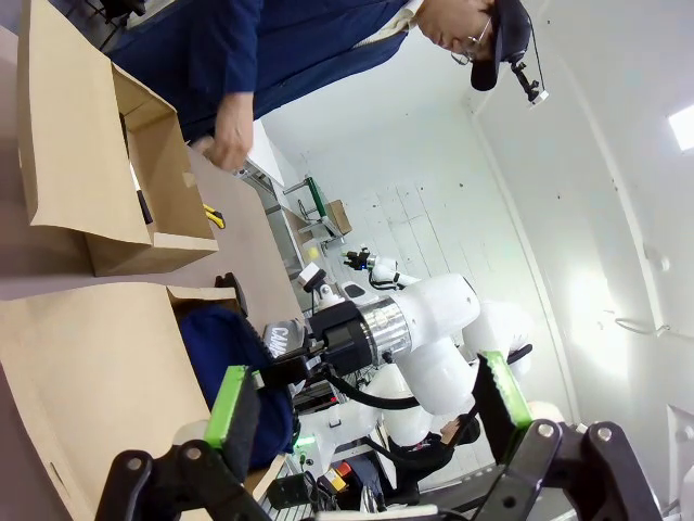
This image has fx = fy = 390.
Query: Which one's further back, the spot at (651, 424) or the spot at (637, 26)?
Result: The spot at (651, 424) sits farther back.
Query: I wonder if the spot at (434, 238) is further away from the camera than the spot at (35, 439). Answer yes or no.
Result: yes
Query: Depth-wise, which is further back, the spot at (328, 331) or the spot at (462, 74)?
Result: The spot at (462, 74) is further away.
